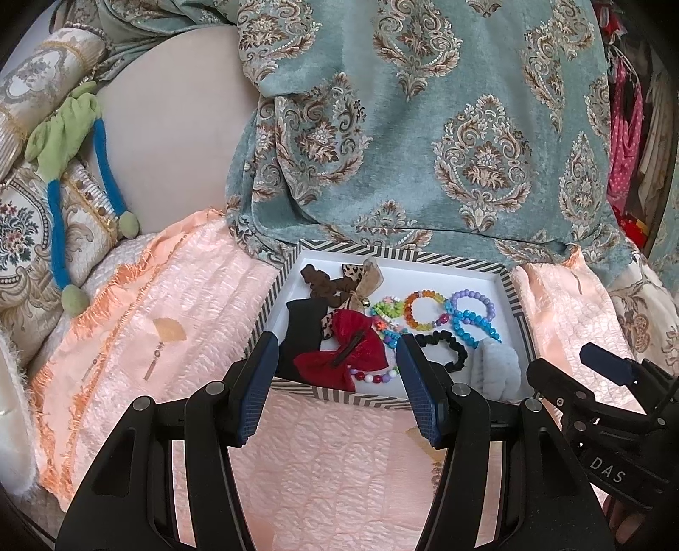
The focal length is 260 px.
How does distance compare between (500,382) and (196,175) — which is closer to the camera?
(500,382)

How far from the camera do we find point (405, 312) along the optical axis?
0.33m

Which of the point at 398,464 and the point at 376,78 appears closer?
the point at 398,464

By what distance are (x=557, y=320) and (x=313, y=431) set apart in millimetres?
396

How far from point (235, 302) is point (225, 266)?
0.360 feet

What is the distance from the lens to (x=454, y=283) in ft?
1.21

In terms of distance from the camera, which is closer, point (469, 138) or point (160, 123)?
point (469, 138)

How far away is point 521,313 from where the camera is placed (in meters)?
0.28

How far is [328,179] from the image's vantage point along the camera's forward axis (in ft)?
1.46

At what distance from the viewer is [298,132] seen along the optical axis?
38.6 cm

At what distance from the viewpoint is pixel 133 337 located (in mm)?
290

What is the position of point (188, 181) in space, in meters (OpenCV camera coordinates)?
(-0.336, -0.219, 0.500)

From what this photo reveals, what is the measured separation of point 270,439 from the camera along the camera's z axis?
21.1 cm

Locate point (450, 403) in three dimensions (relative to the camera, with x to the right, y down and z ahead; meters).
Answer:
(0.036, 0.039, 0.069)

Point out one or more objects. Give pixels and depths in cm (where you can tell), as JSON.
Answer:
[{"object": "black scrunchie", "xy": [446, 352], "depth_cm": 28.5}, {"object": "red bow", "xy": [348, 356], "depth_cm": 26.0}, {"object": "orange multicolour bracelet", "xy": [422, 309]}, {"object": "pale fluffy scrunchie", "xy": [497, 373], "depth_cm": 22.3}, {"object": "green-and-blue stuffed toy", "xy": [64, 140]}, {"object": "blue bead bracelet", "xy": [472, 319]}]

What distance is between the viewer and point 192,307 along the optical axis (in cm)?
34.6

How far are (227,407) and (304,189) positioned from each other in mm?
407

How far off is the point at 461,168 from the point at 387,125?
0.15 metres
